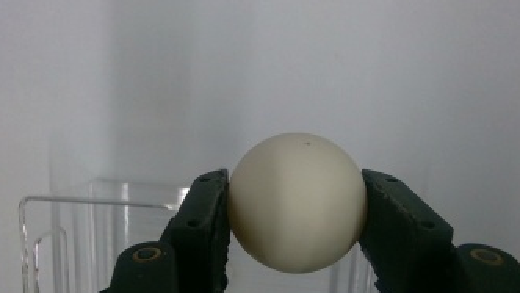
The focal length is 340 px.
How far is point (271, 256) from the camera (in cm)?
7.9
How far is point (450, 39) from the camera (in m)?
0.251
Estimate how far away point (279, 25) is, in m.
0.264
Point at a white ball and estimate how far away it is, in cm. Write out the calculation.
Location: (295, 187)
Edges: (227, 202), (365, 202)
Apparent size = 365 - 227 = 138 px
Actual size ≈ 3.4 cm
Distance = focal length × actual size / apparent size = 340 × 3.4 / 138 = 8.4 cm
